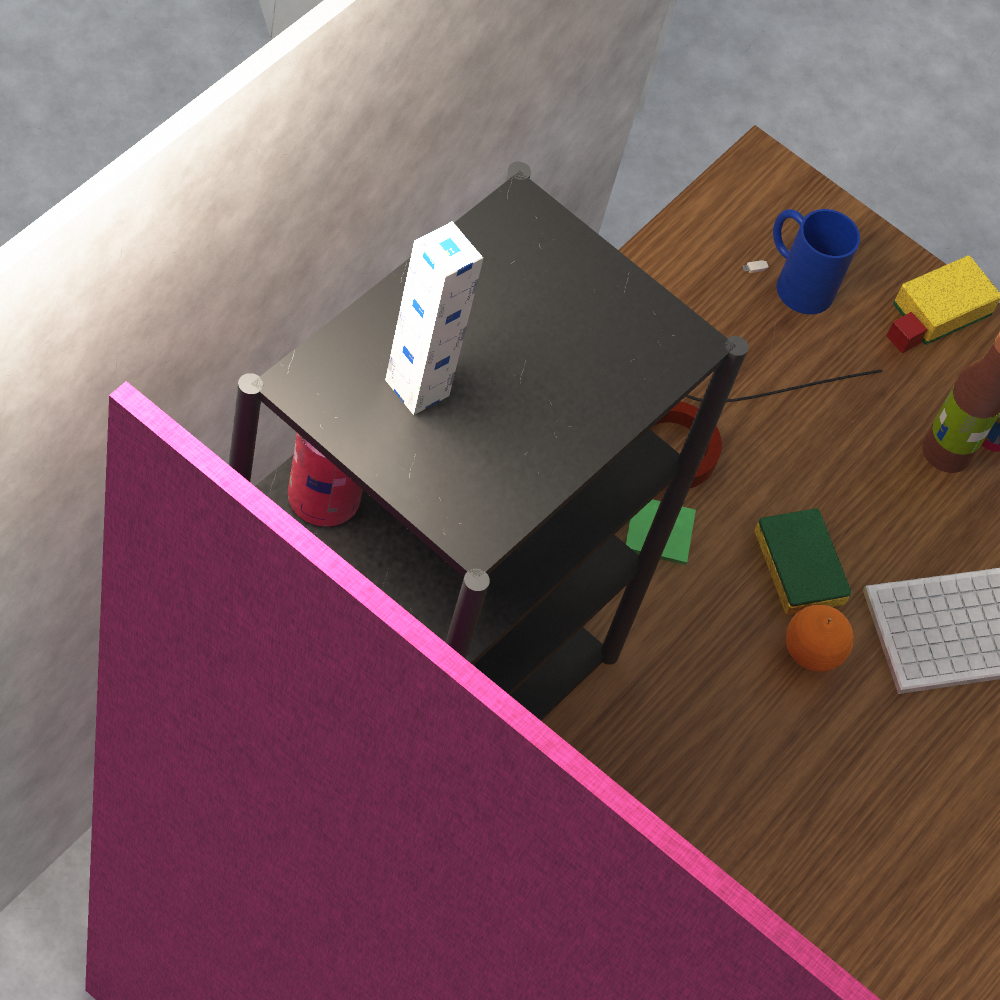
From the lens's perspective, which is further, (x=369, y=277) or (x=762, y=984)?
(x=369, y=277)

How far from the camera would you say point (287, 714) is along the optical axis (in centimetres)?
221.7

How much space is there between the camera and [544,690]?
8.604ft

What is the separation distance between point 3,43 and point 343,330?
208.8 centimetres

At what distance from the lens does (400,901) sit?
7.612ft

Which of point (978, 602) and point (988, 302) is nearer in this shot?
point (978, 602)

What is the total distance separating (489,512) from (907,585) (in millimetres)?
851

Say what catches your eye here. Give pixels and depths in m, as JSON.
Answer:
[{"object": "sponge", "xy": [802, 560], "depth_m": 2.740}, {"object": "plug", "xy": [755, 266], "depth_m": 2.970}]

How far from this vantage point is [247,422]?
2108 mm

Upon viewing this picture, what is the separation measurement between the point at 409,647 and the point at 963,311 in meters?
1.197

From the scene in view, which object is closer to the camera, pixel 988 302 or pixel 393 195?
pixel 393 195

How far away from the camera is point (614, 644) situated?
2.626 m

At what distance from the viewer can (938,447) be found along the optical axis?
111.76 inches

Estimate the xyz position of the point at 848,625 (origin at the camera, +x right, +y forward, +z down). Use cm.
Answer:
(37.3, 266.9, 13.4)

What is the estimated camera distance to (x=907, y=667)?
270.0cm

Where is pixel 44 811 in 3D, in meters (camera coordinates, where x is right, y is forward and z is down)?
(-0.573, 3.133, 0.392)

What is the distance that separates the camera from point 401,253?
287.3 cm

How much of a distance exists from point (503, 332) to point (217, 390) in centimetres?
62.0
